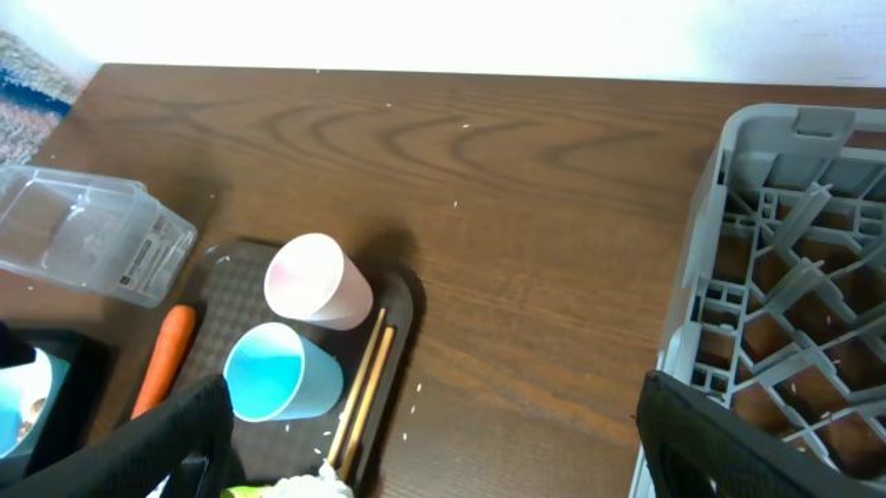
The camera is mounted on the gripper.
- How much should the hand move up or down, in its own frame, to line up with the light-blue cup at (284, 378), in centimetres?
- It's 20.6 centimetres down in the gripper's frame.
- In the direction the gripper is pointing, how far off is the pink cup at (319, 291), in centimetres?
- 27.9 centimetres along the approach axis.
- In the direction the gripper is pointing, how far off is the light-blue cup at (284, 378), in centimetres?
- 24.7 centimetres along the approach axis.
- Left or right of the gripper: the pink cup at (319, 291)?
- I'd say left.
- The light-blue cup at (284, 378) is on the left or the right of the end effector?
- The answer is left.
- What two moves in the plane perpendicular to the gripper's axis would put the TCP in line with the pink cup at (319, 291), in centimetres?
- Move 11.0 centimetres left and 13.3 centimetres down.
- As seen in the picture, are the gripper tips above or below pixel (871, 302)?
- The gripper tips appear below pixel (871, 302) in the picture.
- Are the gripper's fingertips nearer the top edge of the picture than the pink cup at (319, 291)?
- No.
